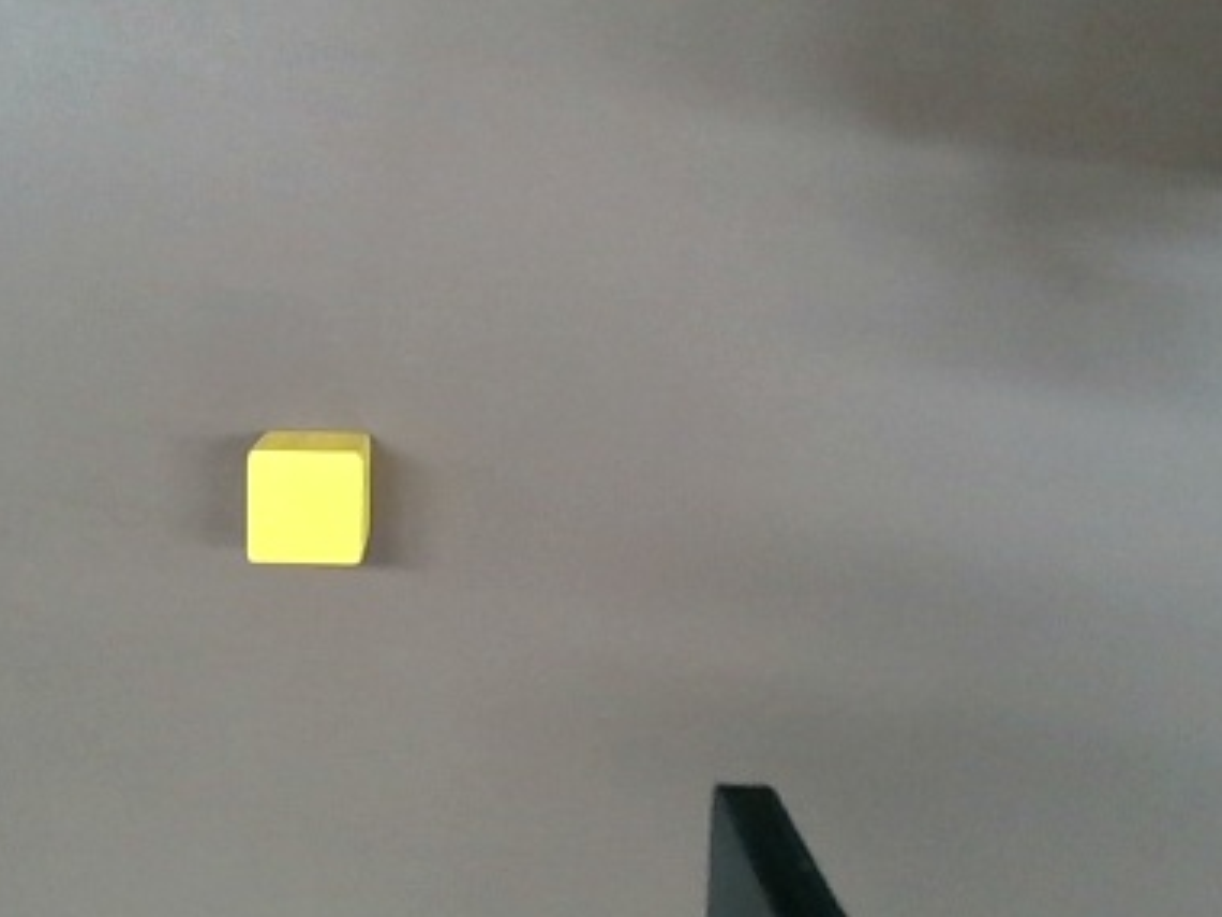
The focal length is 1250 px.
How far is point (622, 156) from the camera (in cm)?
55.9
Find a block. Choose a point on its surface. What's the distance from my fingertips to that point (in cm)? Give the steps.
Where the fingertips would meet: pixel (356, 815), depth ≈ 16.4 cm
Block: pixel (307, 477), depth ≈ 53.0 cm
Forward = object depth − fingertip depth = 53.0 − 16.4 = 36.6 cm
Right of the fingertips ≈ -4.5 cm
Down from the fingertips ≈ -1.1 cm
Distance = √(forward² + right² + down²) = √(36.6² + (-4.5)² + (-1.1)²) = 36.9 cm
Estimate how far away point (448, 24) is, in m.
0.554
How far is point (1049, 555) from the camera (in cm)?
57.6
